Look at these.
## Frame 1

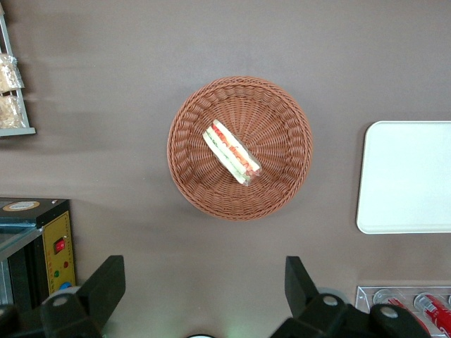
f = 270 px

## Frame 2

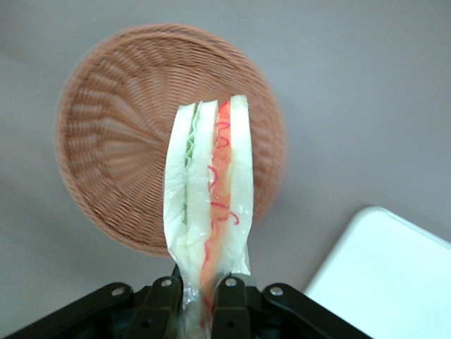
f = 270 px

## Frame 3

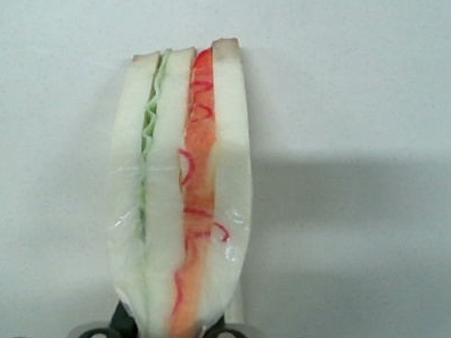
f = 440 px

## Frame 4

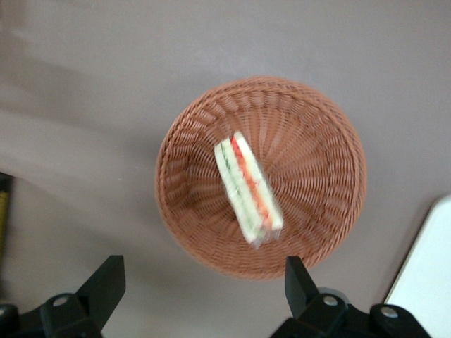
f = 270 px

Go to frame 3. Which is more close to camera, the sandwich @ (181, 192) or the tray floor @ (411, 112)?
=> the sandwich
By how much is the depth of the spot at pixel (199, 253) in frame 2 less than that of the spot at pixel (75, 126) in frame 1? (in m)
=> 0.453 metres
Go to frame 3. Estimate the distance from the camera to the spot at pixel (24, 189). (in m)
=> ~0.203 metres
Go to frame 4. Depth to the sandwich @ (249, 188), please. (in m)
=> ~0.338 metres
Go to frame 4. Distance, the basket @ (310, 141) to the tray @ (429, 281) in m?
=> ~0.323 metres
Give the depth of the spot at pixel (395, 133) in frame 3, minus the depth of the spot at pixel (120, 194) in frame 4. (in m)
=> -0.245 metres
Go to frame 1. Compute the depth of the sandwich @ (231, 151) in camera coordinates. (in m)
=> ~0.510 metres
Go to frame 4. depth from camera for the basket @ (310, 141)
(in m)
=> ~0.405 metres
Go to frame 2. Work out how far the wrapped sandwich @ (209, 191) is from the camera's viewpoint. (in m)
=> ~0.139 metres
